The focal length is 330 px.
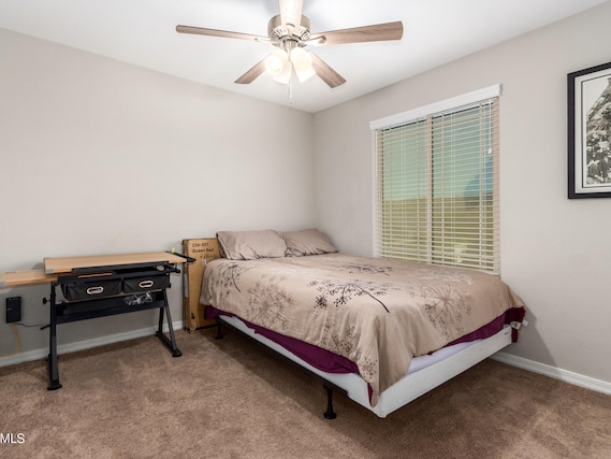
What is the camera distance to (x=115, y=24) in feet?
7.56

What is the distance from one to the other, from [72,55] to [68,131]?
64 centimetres

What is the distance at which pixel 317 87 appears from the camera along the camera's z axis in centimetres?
345

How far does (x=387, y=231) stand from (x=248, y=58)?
7.09ft

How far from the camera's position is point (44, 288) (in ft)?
8.29

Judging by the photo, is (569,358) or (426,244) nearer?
(569,358)

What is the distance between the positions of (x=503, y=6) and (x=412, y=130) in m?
1.20

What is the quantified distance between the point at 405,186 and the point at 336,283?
1723 millimetres

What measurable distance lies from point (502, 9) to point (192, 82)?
2.68 metres

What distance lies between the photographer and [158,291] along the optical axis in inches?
107

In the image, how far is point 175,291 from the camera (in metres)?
3.20

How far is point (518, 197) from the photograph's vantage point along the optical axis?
253cm

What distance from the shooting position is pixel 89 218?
2701mm

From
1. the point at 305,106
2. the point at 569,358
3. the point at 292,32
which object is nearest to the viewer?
the point at 292,32

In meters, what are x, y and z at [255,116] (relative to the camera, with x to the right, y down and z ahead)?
(-0.59, -1.31, 3.77)

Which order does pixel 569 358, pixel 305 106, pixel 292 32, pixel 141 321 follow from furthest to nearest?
1. pixel 305 106
2. pixel 141 321
3. pixel 569 358
4. pixel 292 32

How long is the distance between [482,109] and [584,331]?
1784mm

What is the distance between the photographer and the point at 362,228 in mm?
3717

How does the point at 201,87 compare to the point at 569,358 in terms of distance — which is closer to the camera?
the point at 569,358

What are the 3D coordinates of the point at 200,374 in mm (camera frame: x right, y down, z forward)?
(-739, 1015, 2252)

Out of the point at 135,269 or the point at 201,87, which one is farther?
the point at 201,87

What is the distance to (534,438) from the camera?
5.45ft

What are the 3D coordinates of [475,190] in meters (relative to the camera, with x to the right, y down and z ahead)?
(1.43, -0.33, 2.81)
